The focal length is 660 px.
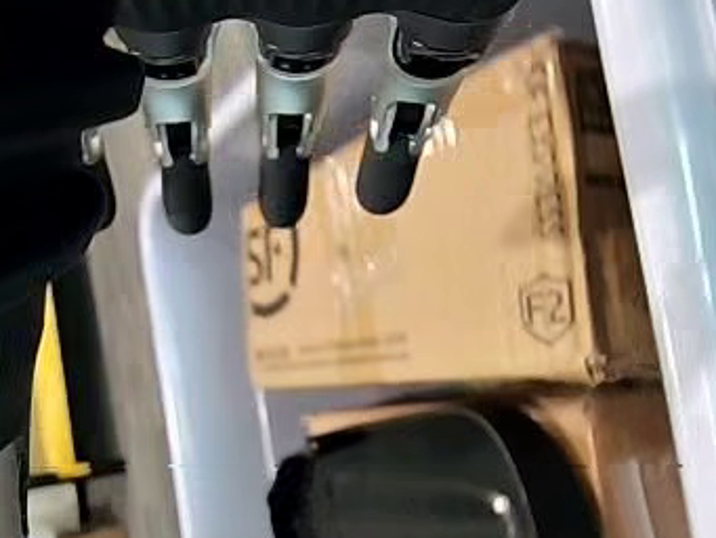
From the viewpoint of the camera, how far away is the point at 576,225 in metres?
0.286

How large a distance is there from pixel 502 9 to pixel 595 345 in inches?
7.85

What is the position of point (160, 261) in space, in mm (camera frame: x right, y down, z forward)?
(-155, -7, 508)

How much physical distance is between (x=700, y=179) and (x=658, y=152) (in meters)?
0.014

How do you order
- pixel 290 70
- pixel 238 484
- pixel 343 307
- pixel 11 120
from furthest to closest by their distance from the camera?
pixel 238 484
pixel 343 307
pixel 290 70
pixel 11 120

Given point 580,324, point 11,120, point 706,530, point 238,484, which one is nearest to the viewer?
point 11,120

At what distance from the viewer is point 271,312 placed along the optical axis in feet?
1.484

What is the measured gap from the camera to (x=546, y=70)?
29.3 cm

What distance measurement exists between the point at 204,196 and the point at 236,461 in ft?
1.236

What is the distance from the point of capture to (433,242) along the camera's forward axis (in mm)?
341

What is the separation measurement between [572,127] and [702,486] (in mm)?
143

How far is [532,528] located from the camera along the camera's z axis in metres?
0.292

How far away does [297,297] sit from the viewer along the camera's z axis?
0.430 metres

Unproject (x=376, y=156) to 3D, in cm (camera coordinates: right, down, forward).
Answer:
(0.4, -2.7, 16.9)

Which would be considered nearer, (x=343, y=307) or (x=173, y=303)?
(x=343, y=307)

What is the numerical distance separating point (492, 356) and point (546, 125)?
0.328 ft

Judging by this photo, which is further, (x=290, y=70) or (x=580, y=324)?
(x=580, y=324)

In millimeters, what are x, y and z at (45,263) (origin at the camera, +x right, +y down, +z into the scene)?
(-29, -1, 58)

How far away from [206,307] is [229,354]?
42 mm

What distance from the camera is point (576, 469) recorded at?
0.307 meters

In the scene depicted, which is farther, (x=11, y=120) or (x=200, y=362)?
(x=200, y=362)

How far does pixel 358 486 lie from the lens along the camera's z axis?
40.8 cm

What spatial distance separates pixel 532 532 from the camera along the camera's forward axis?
29.4cm
